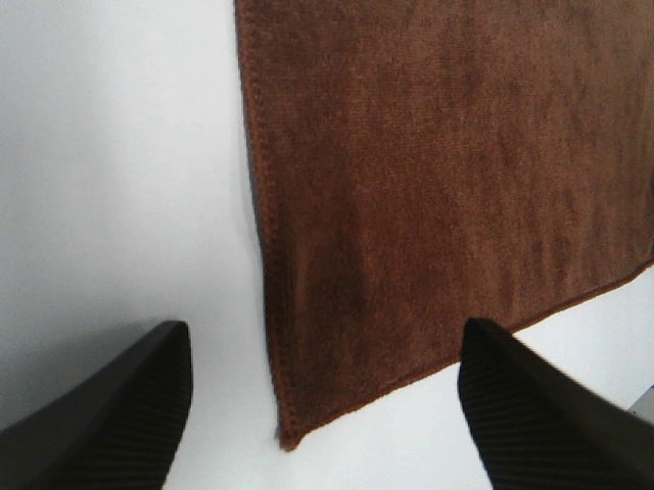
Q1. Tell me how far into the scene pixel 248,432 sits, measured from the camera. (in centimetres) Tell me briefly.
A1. The camera sees pixel 248,432 at a depth of 13.2 cm.

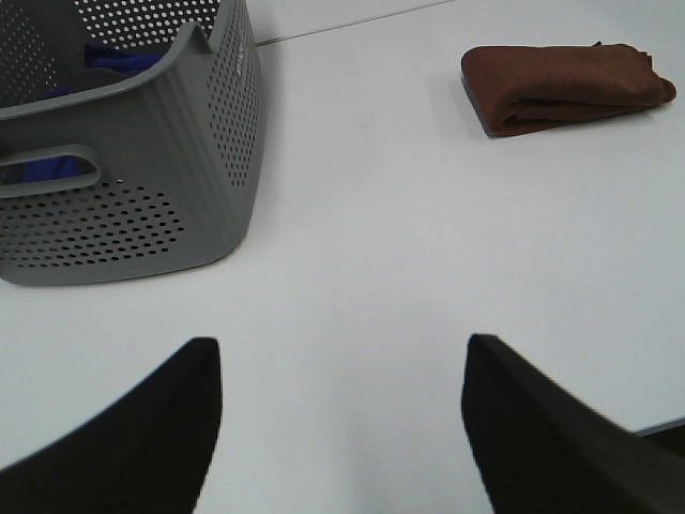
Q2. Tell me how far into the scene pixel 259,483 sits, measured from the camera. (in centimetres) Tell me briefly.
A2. The camera sees pixel 259,483 at a depth of 34.4 cm.

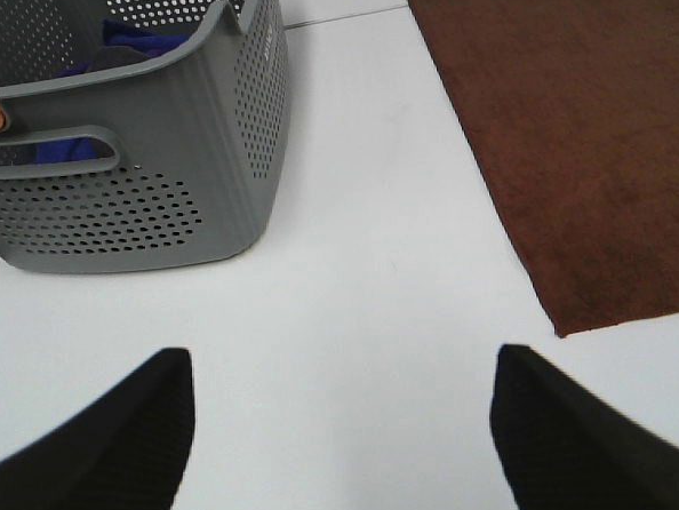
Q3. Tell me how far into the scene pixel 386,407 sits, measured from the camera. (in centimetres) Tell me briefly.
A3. The camera sees pixel 386,407 at a depth of 37.5 cm.

